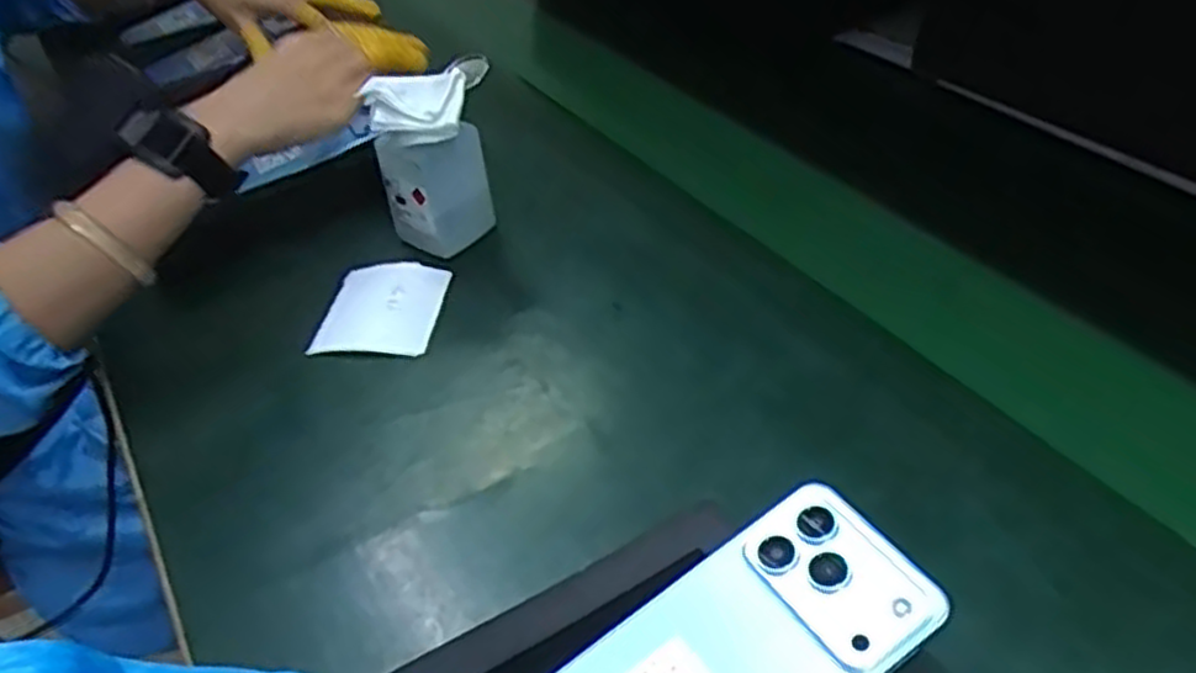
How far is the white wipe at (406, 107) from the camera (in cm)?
54.1
